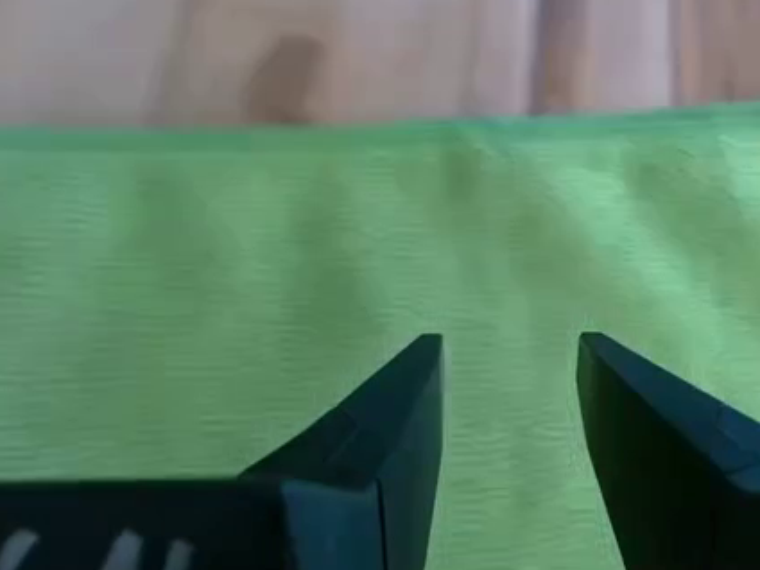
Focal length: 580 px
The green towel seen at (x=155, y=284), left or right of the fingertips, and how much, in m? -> That's 0.080 m to the left.
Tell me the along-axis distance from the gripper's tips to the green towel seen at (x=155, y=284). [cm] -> Around 2.6 cm forward.
